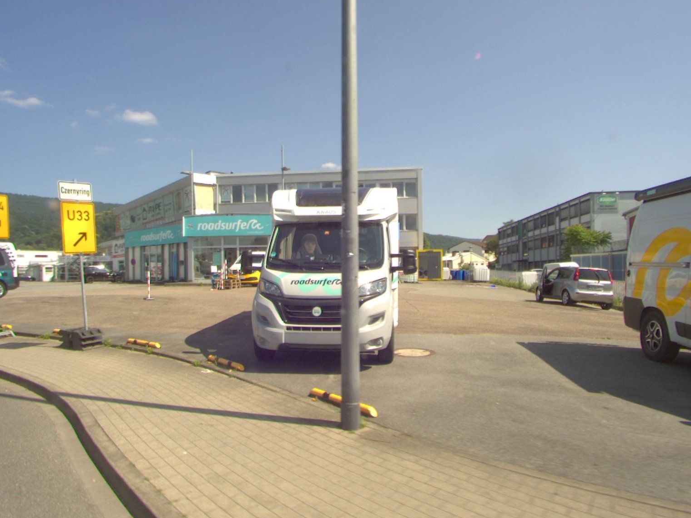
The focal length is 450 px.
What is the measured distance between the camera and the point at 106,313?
39.9 ft

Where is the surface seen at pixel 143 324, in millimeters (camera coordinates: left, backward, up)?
(4769, -10338, -1503)

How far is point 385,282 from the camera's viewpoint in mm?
6304

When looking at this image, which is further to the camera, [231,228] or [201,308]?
[231,228]

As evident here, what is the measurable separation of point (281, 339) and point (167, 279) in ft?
102

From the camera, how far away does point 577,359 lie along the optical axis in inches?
268

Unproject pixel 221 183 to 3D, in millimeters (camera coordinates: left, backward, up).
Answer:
(13452, -48042, 7900)

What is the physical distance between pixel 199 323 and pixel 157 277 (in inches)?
1059

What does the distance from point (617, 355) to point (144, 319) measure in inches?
402

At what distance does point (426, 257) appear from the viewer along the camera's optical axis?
4566 centimetres

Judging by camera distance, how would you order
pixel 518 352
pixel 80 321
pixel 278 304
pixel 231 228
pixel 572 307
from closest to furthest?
pixel 278 304
pixel 518 352
pixel 80 321
pixel 572 307
pixel 231 228

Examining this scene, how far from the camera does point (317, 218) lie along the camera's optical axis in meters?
7.05

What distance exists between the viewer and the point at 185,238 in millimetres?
32774

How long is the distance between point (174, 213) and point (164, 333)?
4546cm

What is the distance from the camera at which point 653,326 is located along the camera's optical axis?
6.94 metres

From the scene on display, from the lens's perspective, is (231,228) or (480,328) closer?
(480,328)

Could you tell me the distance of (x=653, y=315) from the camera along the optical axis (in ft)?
22.6

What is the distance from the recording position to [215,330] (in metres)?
9.74

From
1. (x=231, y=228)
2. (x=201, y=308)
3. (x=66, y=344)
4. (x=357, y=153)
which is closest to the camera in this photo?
(x=357, y=153)

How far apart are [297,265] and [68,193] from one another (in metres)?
4.66

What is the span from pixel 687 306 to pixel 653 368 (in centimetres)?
95

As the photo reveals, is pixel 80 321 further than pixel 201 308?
No

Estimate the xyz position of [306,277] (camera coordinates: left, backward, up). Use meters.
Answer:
(0.53, -6.13, -0.24)
